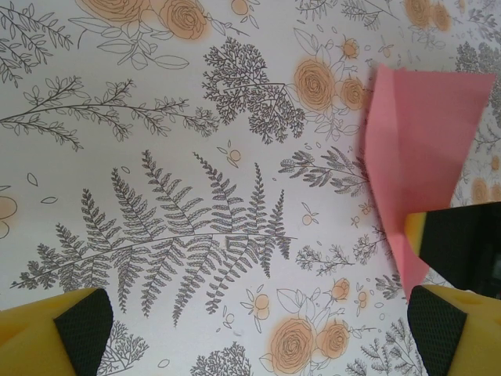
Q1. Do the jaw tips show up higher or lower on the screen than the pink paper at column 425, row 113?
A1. lower

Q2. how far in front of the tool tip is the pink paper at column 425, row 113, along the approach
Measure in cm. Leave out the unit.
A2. 19.5

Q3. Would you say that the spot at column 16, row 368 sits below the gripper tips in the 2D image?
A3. yes

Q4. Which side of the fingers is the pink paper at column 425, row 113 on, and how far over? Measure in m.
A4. right 0.146

